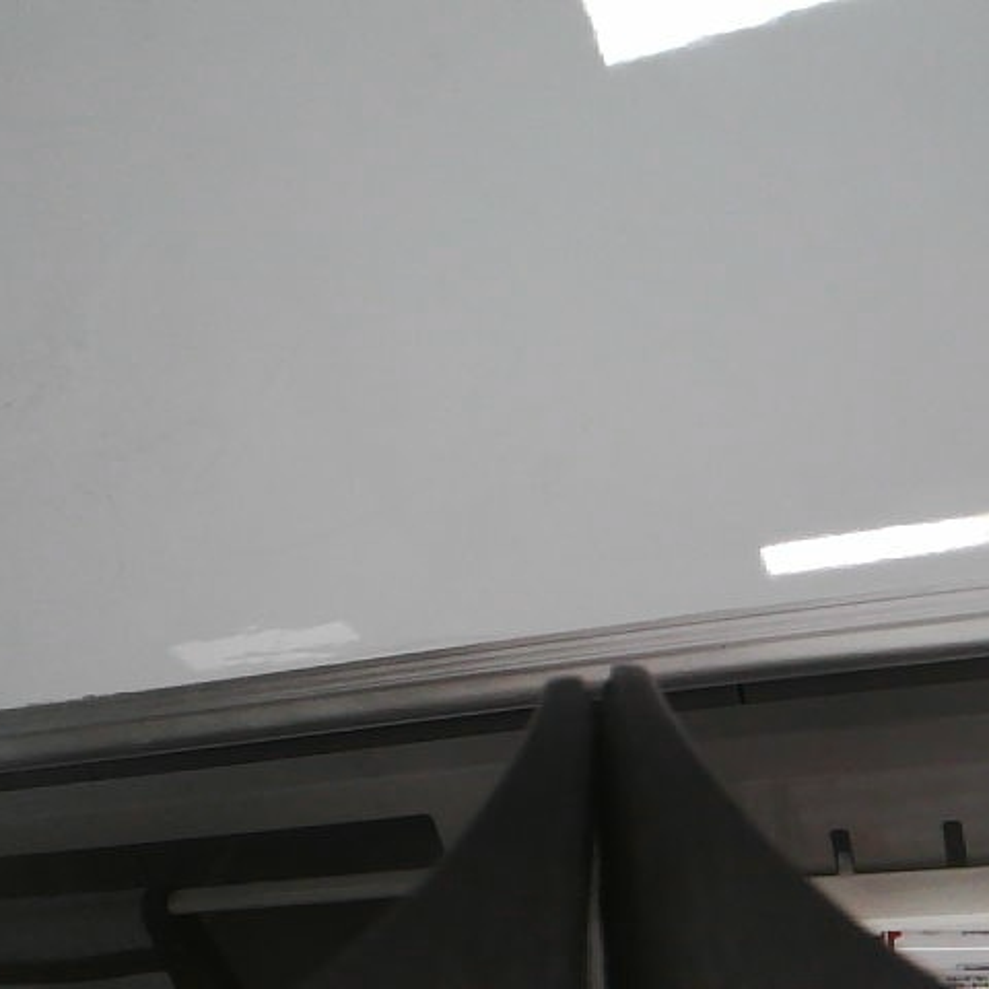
Distance from the jaw tips to the ledge near x=594, y=660 along the approach axis, in centimeters?
=> 17.1
